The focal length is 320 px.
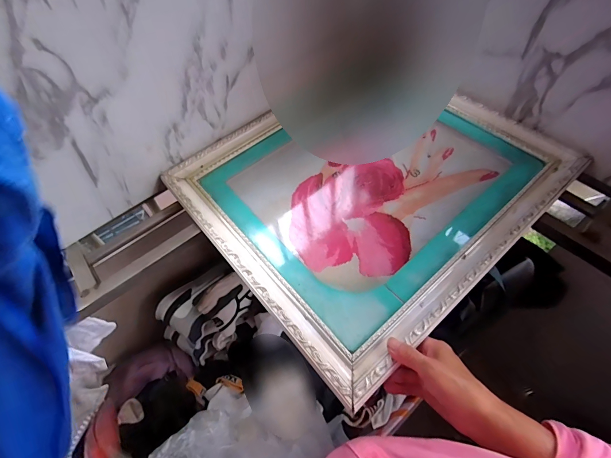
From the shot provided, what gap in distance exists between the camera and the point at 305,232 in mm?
499

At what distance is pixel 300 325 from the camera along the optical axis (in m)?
0.401

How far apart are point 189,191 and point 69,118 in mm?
181

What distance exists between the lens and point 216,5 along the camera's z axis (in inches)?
18.04

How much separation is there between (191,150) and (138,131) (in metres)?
0.097

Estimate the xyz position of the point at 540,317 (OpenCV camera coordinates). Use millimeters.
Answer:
(567, 214, 776)

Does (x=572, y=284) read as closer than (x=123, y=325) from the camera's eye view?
Yes

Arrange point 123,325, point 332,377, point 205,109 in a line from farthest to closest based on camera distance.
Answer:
1. point 123,325
2. point 205,109
3. point 332,377

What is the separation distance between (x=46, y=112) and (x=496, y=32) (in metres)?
0.677

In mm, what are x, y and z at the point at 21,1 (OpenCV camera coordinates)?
(-292, -234, 330)

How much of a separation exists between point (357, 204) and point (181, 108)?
32.1cm

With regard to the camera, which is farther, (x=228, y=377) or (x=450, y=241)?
(x=228, y=377)

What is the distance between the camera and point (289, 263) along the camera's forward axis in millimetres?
467

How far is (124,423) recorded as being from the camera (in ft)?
2.134

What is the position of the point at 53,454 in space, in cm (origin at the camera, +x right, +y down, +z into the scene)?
(-21.9, 19.6, 27.9)

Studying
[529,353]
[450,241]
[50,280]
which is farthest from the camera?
[529,353]

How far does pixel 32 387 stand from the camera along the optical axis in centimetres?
25.6

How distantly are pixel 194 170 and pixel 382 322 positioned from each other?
0.399 metres

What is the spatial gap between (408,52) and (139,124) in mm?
530

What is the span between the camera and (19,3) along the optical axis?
0.330 m

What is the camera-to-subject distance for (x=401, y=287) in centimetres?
43.2

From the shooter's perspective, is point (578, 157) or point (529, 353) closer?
point (578, 157)

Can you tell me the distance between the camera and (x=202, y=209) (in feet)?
1.672
